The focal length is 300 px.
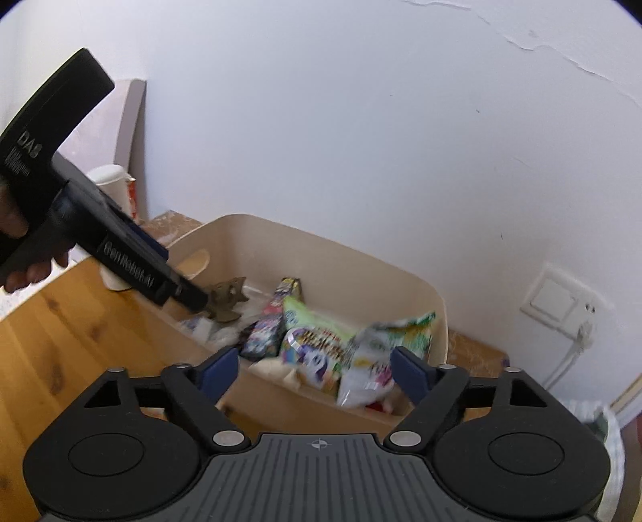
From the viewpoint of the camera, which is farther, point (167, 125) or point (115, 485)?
point (167, 125)

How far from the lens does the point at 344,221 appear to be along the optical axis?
0.437 meters

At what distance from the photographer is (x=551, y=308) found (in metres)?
0.368

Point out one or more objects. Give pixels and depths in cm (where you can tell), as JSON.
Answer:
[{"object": "white plastered wall", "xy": [361, 140], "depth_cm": 36.9}, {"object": "wooden desk", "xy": [68, 333]}]

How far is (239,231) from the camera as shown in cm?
37.5

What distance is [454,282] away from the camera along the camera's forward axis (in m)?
0.418

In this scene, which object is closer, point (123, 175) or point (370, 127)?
point (123, 175)

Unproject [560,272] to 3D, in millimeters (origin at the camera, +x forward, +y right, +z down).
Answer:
(340, 340, -11)

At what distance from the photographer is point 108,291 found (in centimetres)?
34.4

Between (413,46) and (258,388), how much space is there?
0.415 meters

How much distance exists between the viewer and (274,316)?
308 millimetres

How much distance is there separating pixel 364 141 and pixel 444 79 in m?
0.140

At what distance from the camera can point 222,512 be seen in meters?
0.035

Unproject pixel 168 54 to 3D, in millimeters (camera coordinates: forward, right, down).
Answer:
(379, -304, -426)

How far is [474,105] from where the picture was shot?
11.49 inches

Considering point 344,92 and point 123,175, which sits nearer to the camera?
point 123,175

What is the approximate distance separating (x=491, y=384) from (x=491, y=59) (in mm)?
383

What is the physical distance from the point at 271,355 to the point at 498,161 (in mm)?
354
